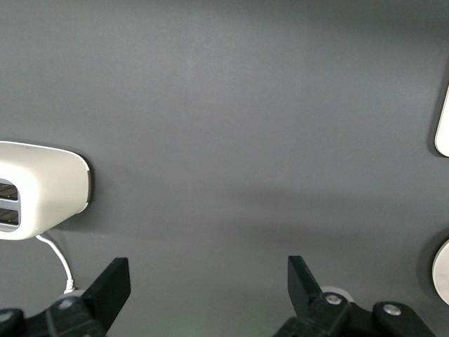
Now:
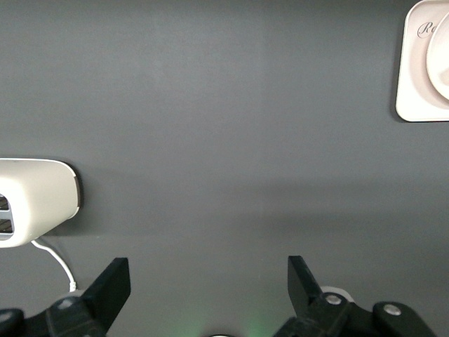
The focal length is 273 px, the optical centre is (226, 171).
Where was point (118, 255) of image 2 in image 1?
[119, 255]
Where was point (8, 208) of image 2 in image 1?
[17, 198]
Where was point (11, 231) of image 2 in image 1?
[17, 223]
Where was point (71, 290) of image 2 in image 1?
[68, 288]
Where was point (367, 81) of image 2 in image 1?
[408, 110]
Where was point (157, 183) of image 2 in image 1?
[173, 188]
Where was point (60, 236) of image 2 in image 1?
[64, 232]
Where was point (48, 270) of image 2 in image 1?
[46, 264]
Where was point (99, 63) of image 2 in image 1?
[129, 56]
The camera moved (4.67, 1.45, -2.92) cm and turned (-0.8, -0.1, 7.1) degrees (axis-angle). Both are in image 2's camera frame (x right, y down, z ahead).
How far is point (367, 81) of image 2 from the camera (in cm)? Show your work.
In image 1: (408, 110)
Lens distortion: small
Corrected for the turn = (408, 110) rotated by (0.8, 0.1, -7.1) degrees = (400, 84)
Parallax in x = 400 - 367 = 33 px
Pixels from centre = 400 - 226 = 174 px
Depth = (focal length * move right - pixels from centre * move ahead) / parallax = (273 * 4.67 - 174 * (-2.92)) / 33 = (1274.91 - (-508.08)) / 33 = 1782.99 / 33 = 54.0 cm
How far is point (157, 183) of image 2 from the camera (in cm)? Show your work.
In image 1: (173, 188)
Lens distortion: small
Corrected for the turn = (173, 188) rotated by (0.8, 0.1, -7.1) degrees = (176, 191)
Parallax in x = 176 - 157 = 19 px
Pixels from centre = 176 - 226 = -50 px
Depth = (focal length * move right - pixels from centre * move ahead) / parallax = (273 * 4.67 - (-50) * (-2.92)) / 19 = (1274.91 - 146) / 19 = 1128.91 / 19 = 59.4 cm
